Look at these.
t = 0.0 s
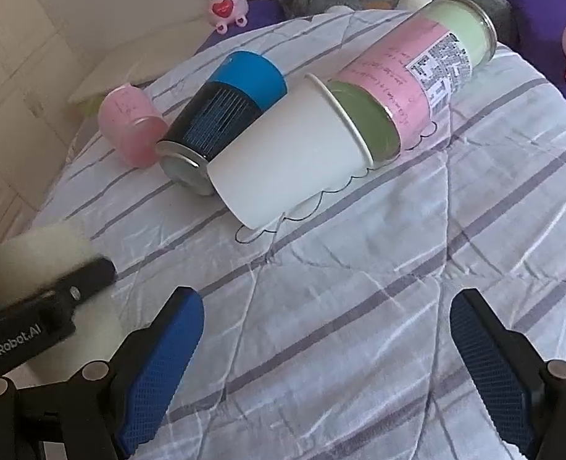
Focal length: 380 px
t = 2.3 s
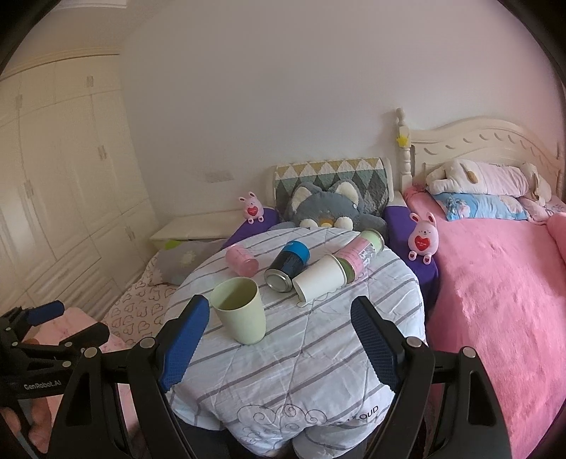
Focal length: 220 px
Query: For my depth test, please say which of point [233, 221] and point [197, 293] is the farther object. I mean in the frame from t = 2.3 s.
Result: point [233, 221]
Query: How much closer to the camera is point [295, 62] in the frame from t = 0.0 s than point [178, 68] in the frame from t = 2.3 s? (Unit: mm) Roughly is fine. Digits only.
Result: 834
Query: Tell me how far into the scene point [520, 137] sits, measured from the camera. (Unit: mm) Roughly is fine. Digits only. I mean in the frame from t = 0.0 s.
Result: 214
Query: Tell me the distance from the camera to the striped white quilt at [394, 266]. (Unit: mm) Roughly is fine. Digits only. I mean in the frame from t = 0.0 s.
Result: 202
